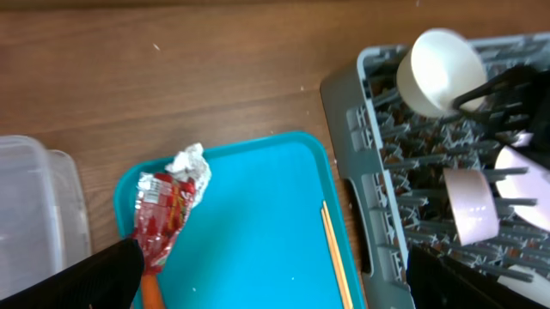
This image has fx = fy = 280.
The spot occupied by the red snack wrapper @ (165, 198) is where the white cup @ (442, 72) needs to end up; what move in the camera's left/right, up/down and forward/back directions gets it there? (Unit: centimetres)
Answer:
Left 37.0 cm / down 17.0 cm / back 3.4 cm
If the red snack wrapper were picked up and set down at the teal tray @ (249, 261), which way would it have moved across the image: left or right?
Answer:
Right
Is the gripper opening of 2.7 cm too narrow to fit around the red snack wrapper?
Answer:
Yes
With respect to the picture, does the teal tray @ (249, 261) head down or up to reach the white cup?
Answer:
Up
